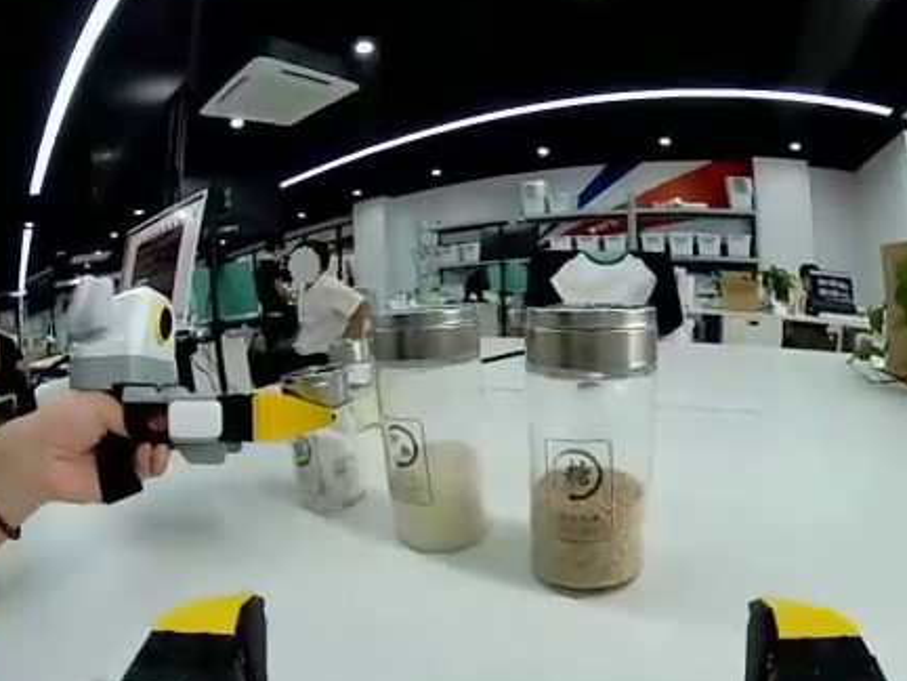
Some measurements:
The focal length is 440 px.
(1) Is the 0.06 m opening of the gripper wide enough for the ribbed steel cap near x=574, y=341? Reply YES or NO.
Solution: YES.
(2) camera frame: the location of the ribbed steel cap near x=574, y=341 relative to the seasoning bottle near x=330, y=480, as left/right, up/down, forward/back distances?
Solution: 0.134 m right, 0.070 m up and 0.103 m back.
